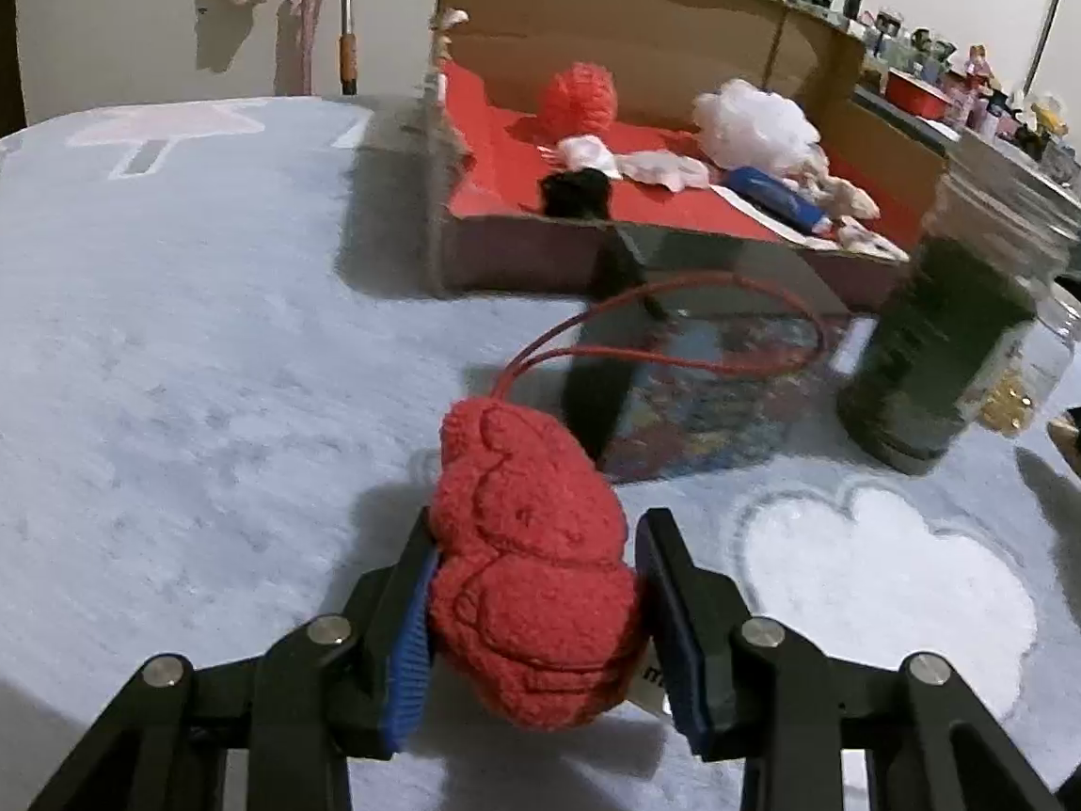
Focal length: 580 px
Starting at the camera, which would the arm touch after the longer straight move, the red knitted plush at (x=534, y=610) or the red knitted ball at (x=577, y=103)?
the red knitted ball
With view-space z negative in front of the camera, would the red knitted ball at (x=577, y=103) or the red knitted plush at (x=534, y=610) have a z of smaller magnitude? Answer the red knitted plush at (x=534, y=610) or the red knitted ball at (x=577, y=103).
the red knitted plush
